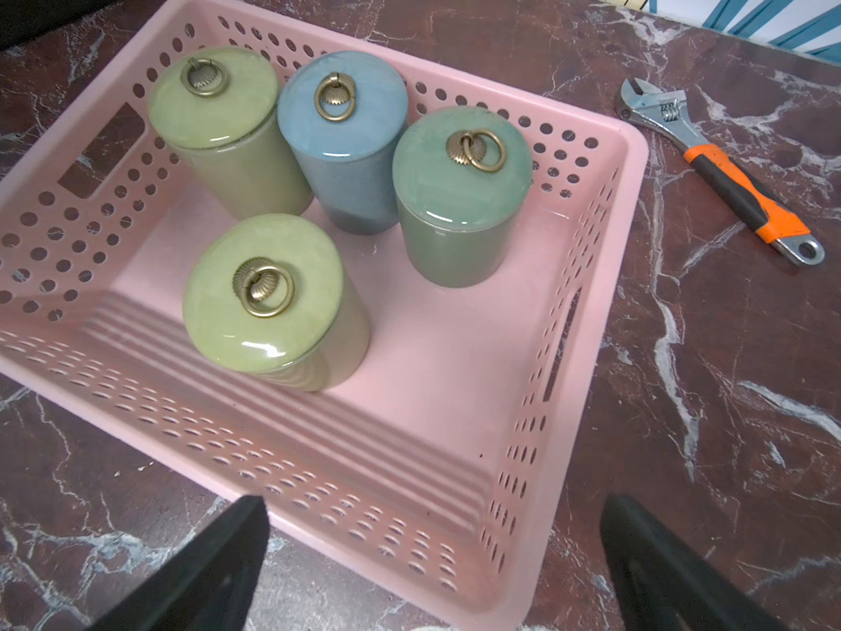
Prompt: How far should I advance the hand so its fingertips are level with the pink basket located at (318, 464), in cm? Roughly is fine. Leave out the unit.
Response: 10

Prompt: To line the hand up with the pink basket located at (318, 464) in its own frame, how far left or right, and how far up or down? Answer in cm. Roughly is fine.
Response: left by 7, down by 10

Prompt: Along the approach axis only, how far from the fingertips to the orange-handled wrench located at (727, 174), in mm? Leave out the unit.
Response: 238

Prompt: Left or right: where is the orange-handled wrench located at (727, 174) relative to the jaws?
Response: right

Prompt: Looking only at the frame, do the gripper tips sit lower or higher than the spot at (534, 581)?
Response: higher

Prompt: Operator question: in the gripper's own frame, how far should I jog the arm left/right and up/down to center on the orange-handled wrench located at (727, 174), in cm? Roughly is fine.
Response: right by 23, up by 5

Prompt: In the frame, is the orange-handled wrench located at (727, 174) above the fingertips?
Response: yes

